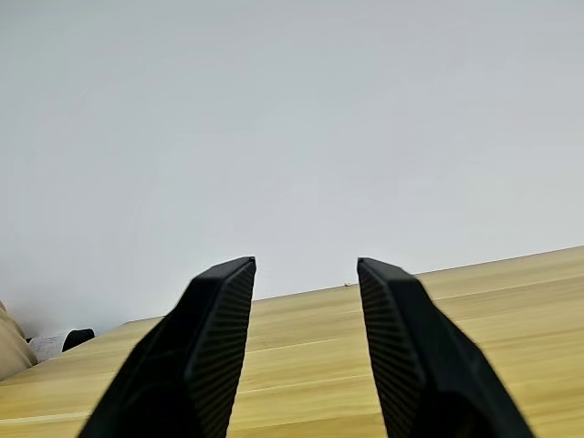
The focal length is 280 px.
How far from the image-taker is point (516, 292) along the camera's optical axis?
19.09 inches

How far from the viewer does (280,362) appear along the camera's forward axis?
388 mm

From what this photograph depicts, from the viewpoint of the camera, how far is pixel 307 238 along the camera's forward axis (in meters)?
0.690

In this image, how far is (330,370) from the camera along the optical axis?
350 mm

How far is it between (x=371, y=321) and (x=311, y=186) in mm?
603

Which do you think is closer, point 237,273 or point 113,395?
point 113,395

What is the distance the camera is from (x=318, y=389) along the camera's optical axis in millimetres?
315

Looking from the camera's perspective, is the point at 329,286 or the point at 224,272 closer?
the point at 224,272

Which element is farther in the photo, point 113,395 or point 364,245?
point 364,245

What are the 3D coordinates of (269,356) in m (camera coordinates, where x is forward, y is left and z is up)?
(0.412, 0.039, -0.178)

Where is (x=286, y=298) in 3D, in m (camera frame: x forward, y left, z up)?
(0.699, 0.024, -0.157)

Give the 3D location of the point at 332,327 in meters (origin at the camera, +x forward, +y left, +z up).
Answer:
(0.477, -0.064, -0.156)

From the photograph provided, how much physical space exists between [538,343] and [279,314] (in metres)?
0.420

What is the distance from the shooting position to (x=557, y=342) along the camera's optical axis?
322 millimetres

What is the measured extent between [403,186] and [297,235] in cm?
27.7

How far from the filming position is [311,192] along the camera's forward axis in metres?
0.669

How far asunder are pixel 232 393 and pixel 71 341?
37.09 inches

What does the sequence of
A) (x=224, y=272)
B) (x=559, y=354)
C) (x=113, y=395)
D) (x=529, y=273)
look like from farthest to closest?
(x=529, y=273) > (x=559, y=354) > (x=224, y=272) > (x=113, y=395)

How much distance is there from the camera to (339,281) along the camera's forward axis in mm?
703

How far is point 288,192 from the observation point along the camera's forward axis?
67.4 cm

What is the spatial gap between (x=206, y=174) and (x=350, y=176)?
35.3cm

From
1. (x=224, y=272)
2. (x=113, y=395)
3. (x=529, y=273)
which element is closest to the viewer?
(x=113, y=395)

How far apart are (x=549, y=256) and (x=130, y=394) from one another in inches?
33.27
